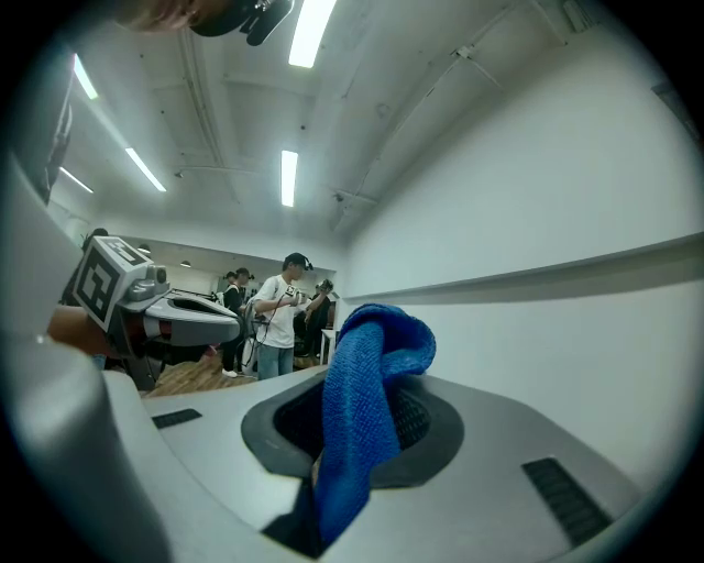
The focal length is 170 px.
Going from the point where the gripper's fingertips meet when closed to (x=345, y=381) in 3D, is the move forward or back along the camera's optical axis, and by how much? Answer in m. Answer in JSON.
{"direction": "back", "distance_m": 0.039}

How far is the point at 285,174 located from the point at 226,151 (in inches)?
49.43

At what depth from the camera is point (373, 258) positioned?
8.173ft

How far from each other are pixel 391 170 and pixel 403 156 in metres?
0.272

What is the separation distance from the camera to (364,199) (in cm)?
249.2

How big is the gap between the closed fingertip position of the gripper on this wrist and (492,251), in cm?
114.6

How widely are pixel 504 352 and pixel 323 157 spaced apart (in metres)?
2.846

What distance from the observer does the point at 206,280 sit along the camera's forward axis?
3683 millimetres

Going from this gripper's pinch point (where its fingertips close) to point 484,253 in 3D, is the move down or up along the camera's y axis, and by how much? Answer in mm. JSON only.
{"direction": "up", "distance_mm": 234}

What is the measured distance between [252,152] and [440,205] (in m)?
2.656

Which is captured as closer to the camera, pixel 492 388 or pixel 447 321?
pixel 492 388

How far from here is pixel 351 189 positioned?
2548mm

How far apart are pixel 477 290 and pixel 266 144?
299.2cm

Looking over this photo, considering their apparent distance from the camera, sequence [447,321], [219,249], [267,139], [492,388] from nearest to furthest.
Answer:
1. [492,388]
2. [447,321]
3. [267,139]
4. [219,249]

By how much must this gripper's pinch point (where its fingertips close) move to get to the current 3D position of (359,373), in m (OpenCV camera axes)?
(0.008, -0.011, -0.036)

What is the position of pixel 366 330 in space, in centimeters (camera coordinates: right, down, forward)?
(0.6, 2.8, 9.3)

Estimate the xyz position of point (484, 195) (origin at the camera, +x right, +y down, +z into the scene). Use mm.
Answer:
(874, -591, 887)

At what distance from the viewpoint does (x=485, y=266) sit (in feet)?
2.895

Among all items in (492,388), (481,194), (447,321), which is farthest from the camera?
(447,321)

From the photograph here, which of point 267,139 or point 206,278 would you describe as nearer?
point 267,139

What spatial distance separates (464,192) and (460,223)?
0.251 meters

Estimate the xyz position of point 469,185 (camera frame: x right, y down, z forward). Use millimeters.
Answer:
(850, -728, 1003)

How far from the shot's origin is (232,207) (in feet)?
10.000

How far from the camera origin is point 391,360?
86 millimetres

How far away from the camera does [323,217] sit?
11.500ft

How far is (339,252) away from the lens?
3.848 metres

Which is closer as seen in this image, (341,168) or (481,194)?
(481,194)
